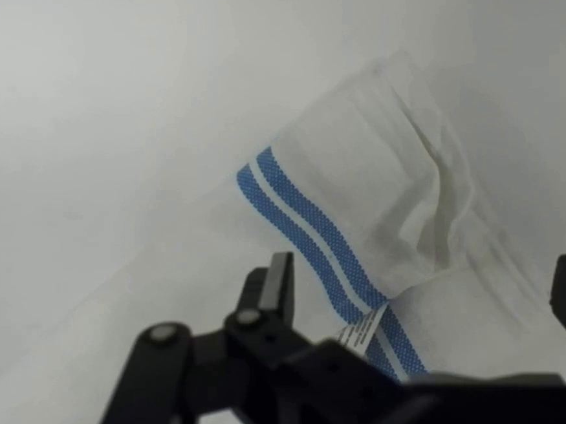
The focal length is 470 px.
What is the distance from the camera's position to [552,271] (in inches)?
9.03

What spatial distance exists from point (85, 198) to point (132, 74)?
0.080 meters

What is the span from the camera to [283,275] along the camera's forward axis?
140mm

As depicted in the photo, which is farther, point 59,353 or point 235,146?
point 59,353

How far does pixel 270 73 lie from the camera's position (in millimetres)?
262

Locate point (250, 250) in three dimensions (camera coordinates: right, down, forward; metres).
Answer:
(-0.018, 0.022, 0.274)

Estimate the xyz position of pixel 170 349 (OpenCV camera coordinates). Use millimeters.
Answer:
(-24, 29, 104)

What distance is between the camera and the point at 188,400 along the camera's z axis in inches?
3.94

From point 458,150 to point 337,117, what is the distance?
0.066m

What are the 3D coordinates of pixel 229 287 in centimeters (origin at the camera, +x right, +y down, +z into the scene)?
(-3.1, 4.4, 27.9)

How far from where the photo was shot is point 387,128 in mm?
246

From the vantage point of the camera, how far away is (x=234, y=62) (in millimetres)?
267

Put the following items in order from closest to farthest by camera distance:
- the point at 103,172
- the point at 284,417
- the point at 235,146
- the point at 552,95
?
1. the point at 284,417
2. the point at 552,95
3. the point at 235,146
4. the point at 103,172

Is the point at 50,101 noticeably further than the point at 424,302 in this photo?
Yes

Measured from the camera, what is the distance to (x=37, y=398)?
1.058 feet

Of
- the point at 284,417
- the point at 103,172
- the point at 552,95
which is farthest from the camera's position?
the point at 103,172

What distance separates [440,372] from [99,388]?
0.684ft

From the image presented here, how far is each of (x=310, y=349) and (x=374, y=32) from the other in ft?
0.641

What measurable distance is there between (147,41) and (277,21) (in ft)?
0.252

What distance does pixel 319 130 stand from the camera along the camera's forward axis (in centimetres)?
25.7

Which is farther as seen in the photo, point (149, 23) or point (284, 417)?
point (149, 23)

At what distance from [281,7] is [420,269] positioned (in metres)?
0.159

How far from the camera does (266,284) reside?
0.134 m
